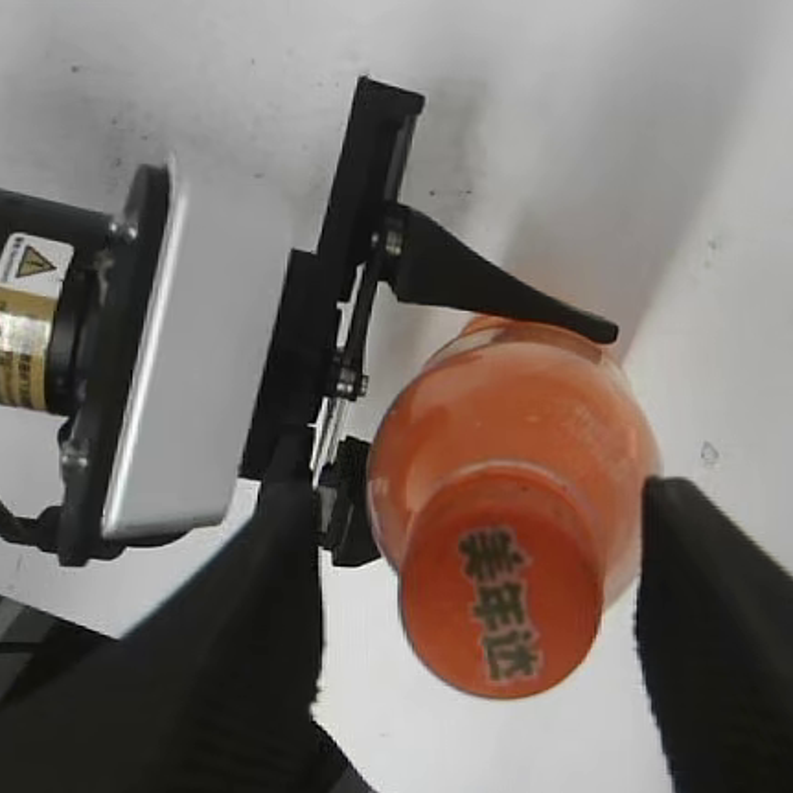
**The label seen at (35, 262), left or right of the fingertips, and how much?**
4.0 in left

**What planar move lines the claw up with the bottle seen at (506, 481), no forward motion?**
0.1 in right, 0.4 in up

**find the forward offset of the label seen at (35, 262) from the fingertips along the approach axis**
4.2 in

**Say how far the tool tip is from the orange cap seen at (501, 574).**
0.4 in

